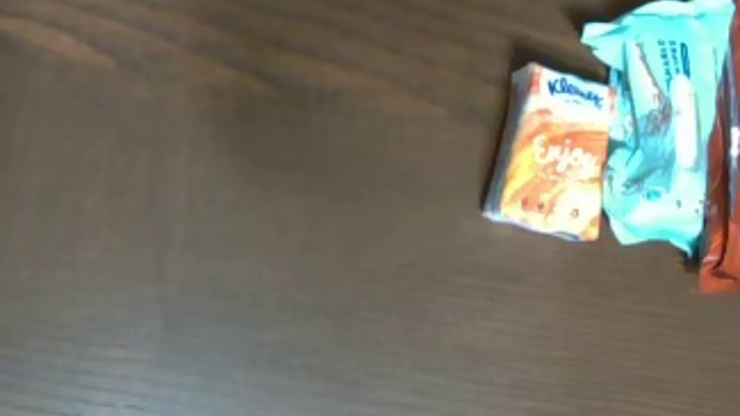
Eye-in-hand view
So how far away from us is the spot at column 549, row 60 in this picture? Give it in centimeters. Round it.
It's about 38 cm away.
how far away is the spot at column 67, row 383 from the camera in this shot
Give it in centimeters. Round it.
The camera is 33 cm from the spot at column 67, row 383.
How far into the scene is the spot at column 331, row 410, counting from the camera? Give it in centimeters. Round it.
The depth is 34 cm.
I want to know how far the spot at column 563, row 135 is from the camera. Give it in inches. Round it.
About 13 in from the camera.
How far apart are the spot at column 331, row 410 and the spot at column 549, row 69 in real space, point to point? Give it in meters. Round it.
Around 0.20 m, point to point.
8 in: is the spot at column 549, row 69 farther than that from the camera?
Yes
